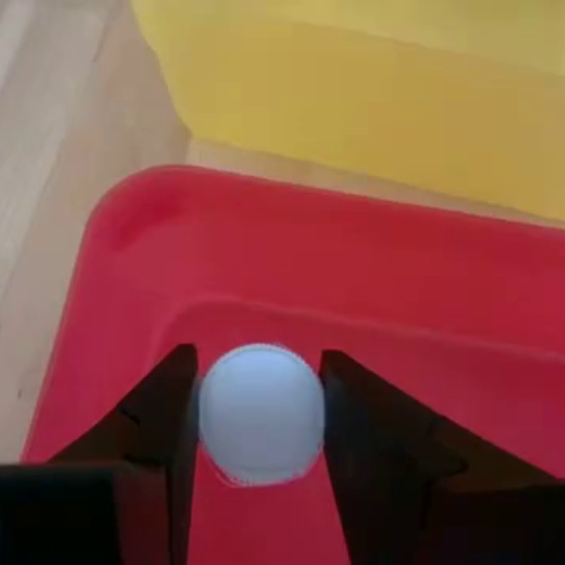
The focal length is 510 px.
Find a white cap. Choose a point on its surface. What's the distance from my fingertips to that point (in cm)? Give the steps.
Where the fingertips would meet: pixel (268, 376), depth: about 11.0 cm
White cap: pixel (261, 411), depth: about 9.8 cm
Ahead = object depth - fingertip depth = 9.8 - 11.0 = -1.2 cm
Right of the fingertips: about -0.2 cm
Down from the fingertips: about 0.5 cm
Total distance = sqrt(ahead^2 + right^2 + down^2) = sqrt((-1.2)^2 + (-0.2)^2 + 0.5^2) = 1.3 cm
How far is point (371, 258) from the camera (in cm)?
12.6
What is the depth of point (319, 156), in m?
0.184
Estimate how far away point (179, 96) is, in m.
0.173
